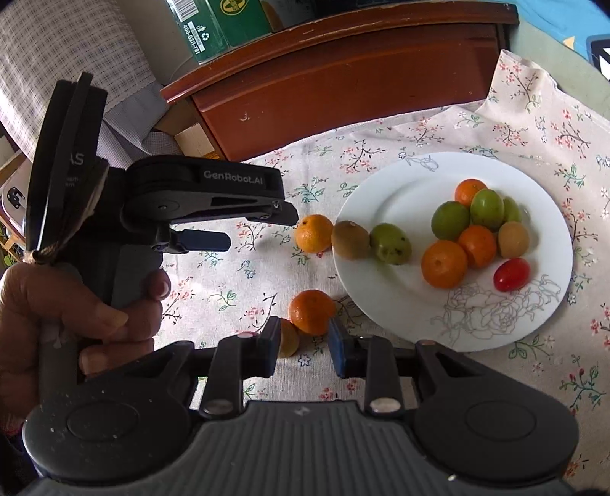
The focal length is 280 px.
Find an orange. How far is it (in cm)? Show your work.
Location: (313, 233)
Edges: (312, 253), (314, 214)
Apparent size = sqrt((314 - 312)^2 + (253 - 214)^2) = 39 px
Physical size: about 3.3 cm
Depth = focal length * physical size / apparent size = 280 * 3.3 / 39 = 23.7 cm
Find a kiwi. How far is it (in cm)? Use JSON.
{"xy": [513, 239], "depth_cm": 15.9}
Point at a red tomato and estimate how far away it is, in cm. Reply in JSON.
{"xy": [512, 274], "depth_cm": 14.9}
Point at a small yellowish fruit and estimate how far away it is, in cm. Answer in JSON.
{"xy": [288, 338], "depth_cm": 18.6}
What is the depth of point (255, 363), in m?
0.096
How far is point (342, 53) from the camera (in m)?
0.276
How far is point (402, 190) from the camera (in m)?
0.251
